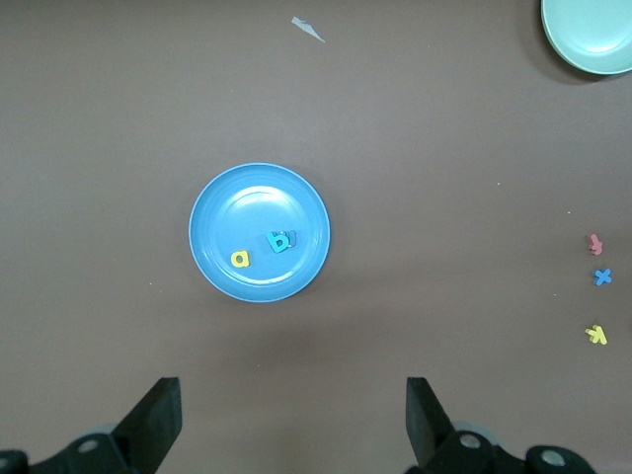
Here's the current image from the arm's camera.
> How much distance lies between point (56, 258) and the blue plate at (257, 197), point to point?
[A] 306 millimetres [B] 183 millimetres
[A] 306 millimetres
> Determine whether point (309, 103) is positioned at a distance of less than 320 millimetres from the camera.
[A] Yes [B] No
[B] No
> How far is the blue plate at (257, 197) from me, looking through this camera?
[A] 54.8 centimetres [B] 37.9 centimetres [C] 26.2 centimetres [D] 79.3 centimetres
[A] 54.8 centimetres
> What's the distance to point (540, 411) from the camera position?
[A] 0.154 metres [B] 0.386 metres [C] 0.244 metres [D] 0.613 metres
[D] 0.613 metres
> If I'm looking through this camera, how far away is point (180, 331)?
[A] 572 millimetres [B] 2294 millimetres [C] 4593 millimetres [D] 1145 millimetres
[A] 572 millimetres
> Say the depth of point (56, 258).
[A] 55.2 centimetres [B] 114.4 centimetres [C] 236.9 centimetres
[A] 55.2 centimetres
